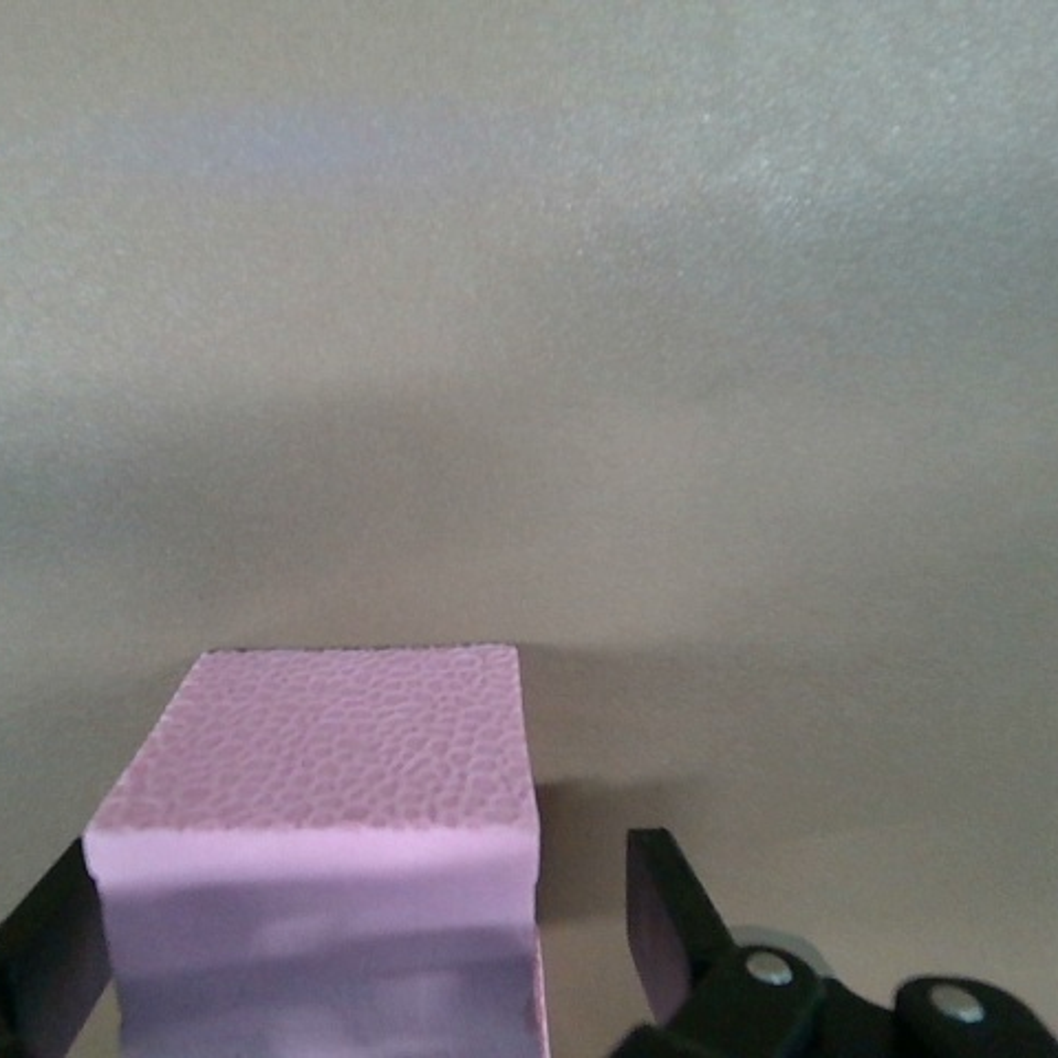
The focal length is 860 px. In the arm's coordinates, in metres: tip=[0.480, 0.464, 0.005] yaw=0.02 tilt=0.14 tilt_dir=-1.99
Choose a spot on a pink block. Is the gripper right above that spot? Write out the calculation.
Pink block: at (314, 843)
Where the gripper would land: (378, 842)
Gap right in the picture ≈ -0.002 m
Gap up in the picture ≈ 0.033 m
Picture right, in the arm's axes = (cos(yaw), sin(yaw)) = (cos(0.02), sin(0.02)) = (1.000, 0.020)
Picture up, in the arm's axes = (-sin(yaw), cos(yaw)) = (-0.020, 1.000)
Move = gap right × picture right + gap up × picture up = -0.002 × (1.000, 0.020) + 0.033 × (-0.020, 1.000) = (-0.003, 0.033) m
Target = tip + move = (0.480, 0.464) + (-0.003, 0.033) = (0.477, 0.497) m
Length of the move = √((-0.003)² + 0.033²) = 0.033 m
Lined up (within 0.02 m)? 0.033 ≥ 0.02, so no
